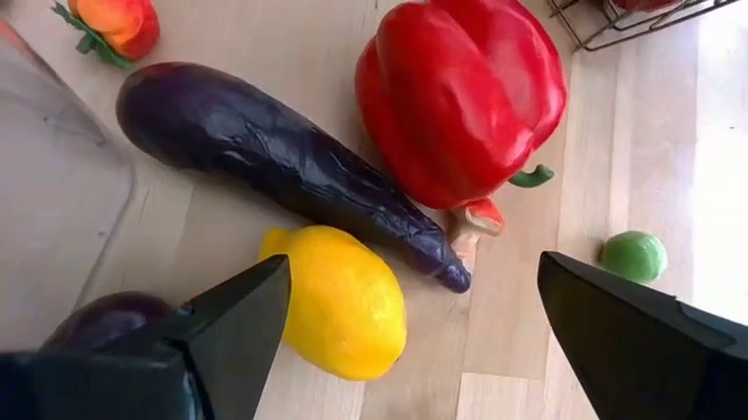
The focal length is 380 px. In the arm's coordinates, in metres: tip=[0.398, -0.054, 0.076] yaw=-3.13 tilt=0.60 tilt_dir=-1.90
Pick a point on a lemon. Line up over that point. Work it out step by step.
Lemon: at (344, 333)
Where the gripper would land: (378, 278)
Gap right in the picture ~ -0.013 m
Gap up in the picture ~ -0.019 m
Picture right, in the arm's axes = (cos(yaw), sin(yaw)) = (cos(-3.13), sin(-3.13)) = (-1.000, -0.012)
Picture up, in the arm's axes = (-sin(yaw), cos(yaw)) = (0.012, -1.000)
Move = gap right * picture right + gap up * picture up = -0.013 * (-1.000, -0.012) + (-0.019) * (0.012, -1.000) = (0.013, 0.019) m
Target = tip + move = (0.398, -0.054) + (0.013, 0.019) = (0.411, -0.035) m
Length of the move = sqrt(0.013**2 + 0.019**2) = 0.023 m
Lined up to begin with (within 0.02 m)? 0.023 >= 0.02, so no
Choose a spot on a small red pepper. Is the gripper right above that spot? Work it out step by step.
Small red pepper: at (461, 85)
Where the gripper would land: (378, 278)
Gap right in the picture ~ 0.021 m
Gap up in the picture ~ 0.065 m
Picture right, in the arm's axes = (cos(yaw), sin(yaw)) = (cos(-3.13), sin(-3.13)) = (-1.000, -0.012)
Picture up, in the arm's axes = (-sin(yaw), cos(yaw)) = (0.012, -1.000)
Move = gap right * picture right + gap up * picture up = 0.021 * (-1.000, -0.012) + 0.065 * (0.012, -1.000) = (-0.020, -0.065) m
Target = tip + move = (0.398, -0.054) + (-0.020, -0.065) = (0.378, -0.119) m
Length of the move = sqrt((-0.020)**2 + (-0.065)**2) = 0.068 m
Lined up (within 0.02 m)? 0.068 >= 0.02, so no
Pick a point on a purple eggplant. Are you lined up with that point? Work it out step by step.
Purple eggplant: at (201, 120)
Where the gripper would land: (378, 278)
Gap right in the picture ~ -0.068 m
Gap up in the picture ~ 0.058 m
Picture right, in the arm's axes = (cos(yaw), sin(yaw)) = (cos(-3.13), sin(-3.13)) = (-1.000, -0.012)
Picture up, in the arm's axes = (-sin(yaw), cos(yaw)) = (0.012, -1.000)
Move = gap right * picture right + gap up * picture up = -0.068 * (-1.000, -0.012) + 0.058 * (0.012, -1.000) = (0.069, -0.057) m
Target = tip + move = (0.398, -0.054) + (0.069, -0.057) = (0.467, -0.111) m
Length of the move = sqrt(0.069**2 + (-0.057)**2) = 0.089 m
Lined up (within 0.02 m)? 0.089 >= 0.02, so no
